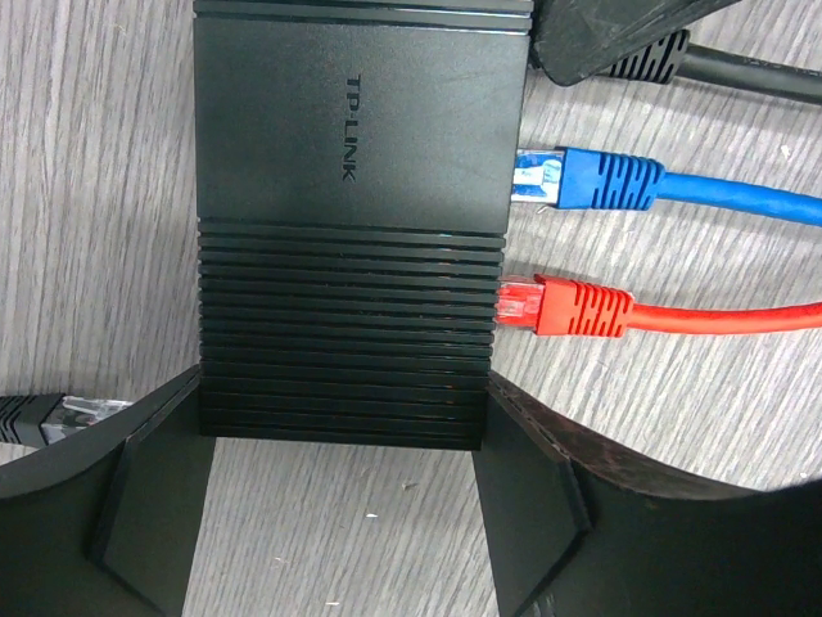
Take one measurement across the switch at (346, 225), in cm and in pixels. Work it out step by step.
Real size ≈ 6.4 cm
Edge pixels: (198, 225), (506, 225)
Size in the image = 506 - 198 = 308 px
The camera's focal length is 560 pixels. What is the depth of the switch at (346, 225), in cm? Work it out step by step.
Distance from the camera = focal length × real size / size in the image = 560 × 6.4 / 308 = 11.6 cm
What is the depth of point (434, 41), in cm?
10.5
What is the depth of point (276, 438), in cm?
12.7
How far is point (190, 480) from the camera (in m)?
0.120
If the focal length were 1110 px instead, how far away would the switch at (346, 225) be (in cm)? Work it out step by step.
Distance from the camera = focal length × real size / size in the image = 1110 × 6.4 / 308 = 23.1 cm
